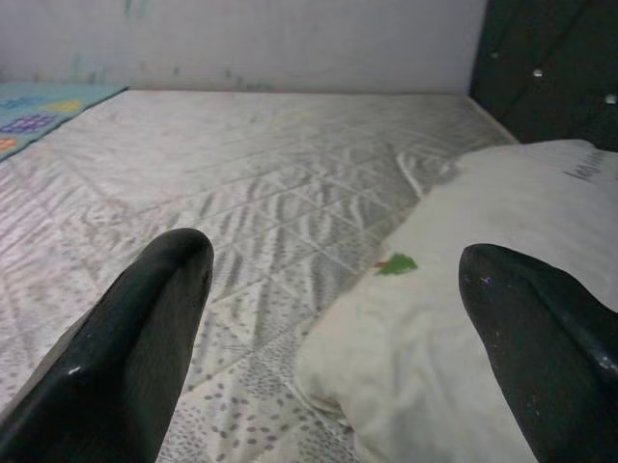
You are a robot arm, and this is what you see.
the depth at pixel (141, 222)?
Around 671 mm.

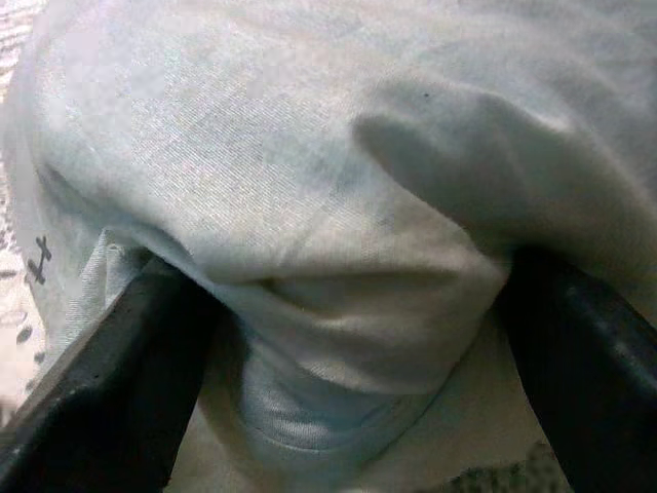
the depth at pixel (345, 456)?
Around 85 mm.

